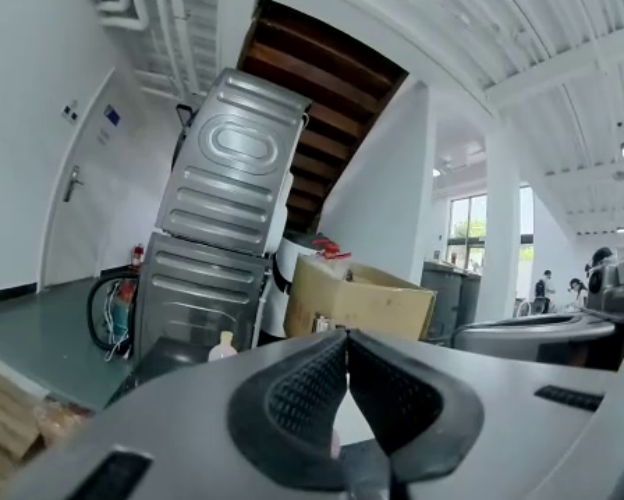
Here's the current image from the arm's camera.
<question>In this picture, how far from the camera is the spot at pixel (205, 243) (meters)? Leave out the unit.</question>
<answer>0.848</answer>
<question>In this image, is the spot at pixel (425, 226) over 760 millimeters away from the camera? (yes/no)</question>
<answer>Yes</answer>
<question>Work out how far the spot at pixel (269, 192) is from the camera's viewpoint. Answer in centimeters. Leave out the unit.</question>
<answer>91.9</answer>
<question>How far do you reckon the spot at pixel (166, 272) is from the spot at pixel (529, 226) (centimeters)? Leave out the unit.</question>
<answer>729.8</answer>
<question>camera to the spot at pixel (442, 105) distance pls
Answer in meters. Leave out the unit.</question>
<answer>1.294</answer>
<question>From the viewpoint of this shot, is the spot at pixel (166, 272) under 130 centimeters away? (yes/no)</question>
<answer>Yes</answer>
